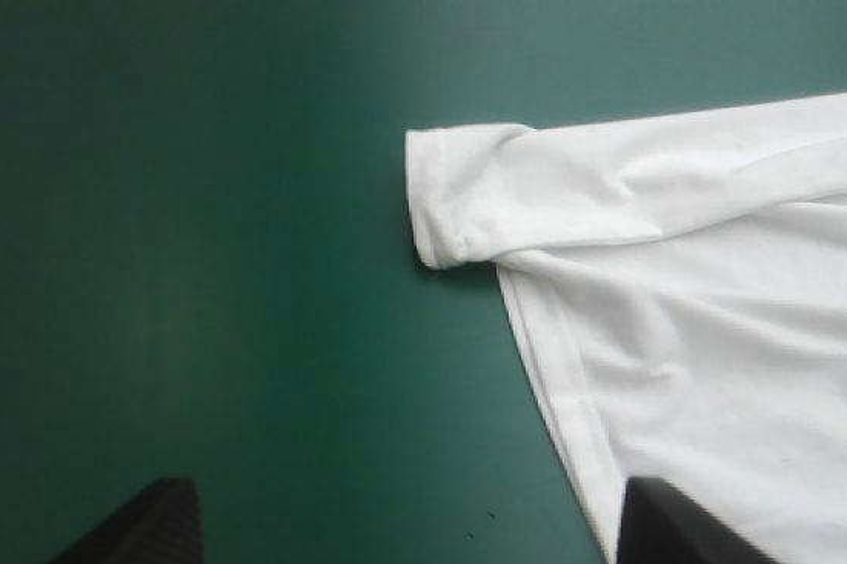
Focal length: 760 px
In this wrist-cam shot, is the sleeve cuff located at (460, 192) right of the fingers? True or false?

True

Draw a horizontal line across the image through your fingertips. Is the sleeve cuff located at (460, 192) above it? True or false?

True

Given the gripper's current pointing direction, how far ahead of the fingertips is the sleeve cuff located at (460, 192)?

12.7 in

